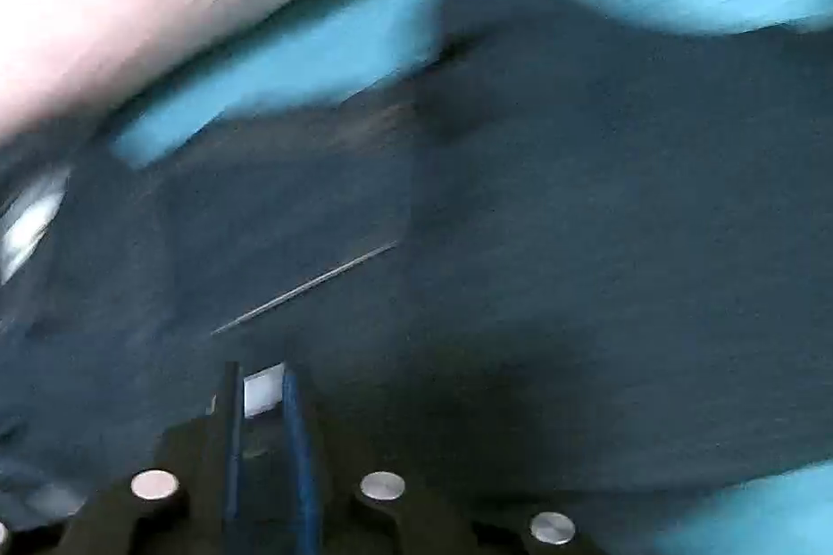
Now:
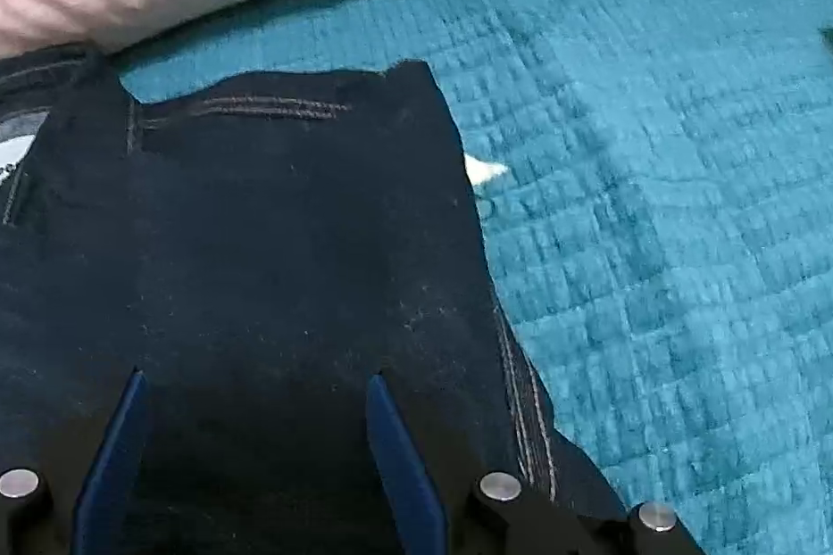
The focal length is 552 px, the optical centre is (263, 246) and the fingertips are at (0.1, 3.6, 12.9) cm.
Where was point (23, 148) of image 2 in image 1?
[50, 210]
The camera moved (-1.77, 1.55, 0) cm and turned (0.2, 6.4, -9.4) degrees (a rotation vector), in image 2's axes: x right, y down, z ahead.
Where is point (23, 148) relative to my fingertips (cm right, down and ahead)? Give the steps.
Same point in image 1: (50, 210)
Lens distortion: too large to triangulate
Estimated depth: about 29.4 cm
Right of the camera: about -13.8 cm
Down from the camera: about -5.7 cm
From the fingertips = (right, down, depth) - fingertips = (-13.8, -5.7, 29.4) - (0.1, 3.6, 12.9) = (-13.9, -9.3, 16.5) cm
Between the fingers? no
